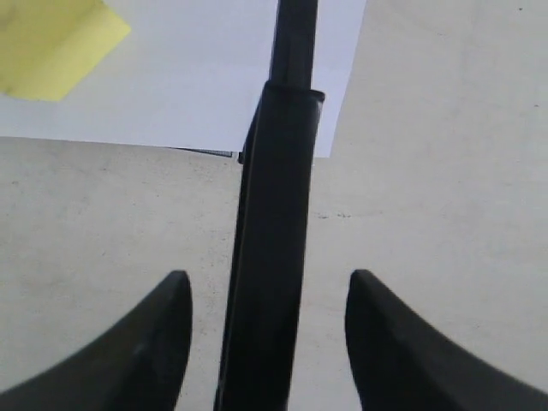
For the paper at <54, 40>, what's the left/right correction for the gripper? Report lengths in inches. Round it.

4 in to the left

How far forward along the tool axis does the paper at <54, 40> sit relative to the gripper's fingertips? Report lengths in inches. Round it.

roughly 4 in

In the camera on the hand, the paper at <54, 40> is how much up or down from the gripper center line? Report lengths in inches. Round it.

3 in up

